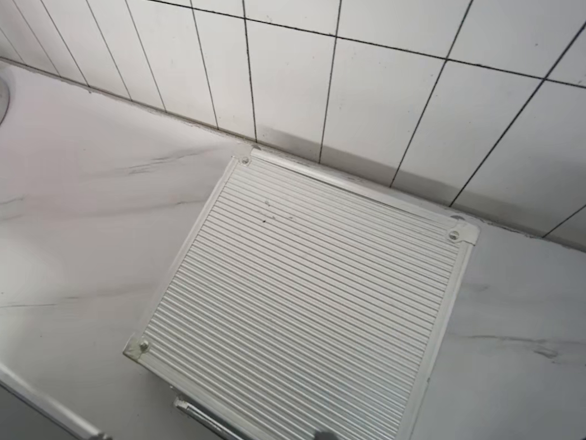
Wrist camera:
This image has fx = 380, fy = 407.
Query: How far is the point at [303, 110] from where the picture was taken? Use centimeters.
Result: 37.3
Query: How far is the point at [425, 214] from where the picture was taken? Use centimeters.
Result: 32.8
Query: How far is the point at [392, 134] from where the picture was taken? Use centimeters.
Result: 35.6
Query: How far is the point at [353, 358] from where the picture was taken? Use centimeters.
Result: 27.9
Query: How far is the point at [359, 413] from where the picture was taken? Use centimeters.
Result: 26.4
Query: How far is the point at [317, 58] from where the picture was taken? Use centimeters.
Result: 32.4
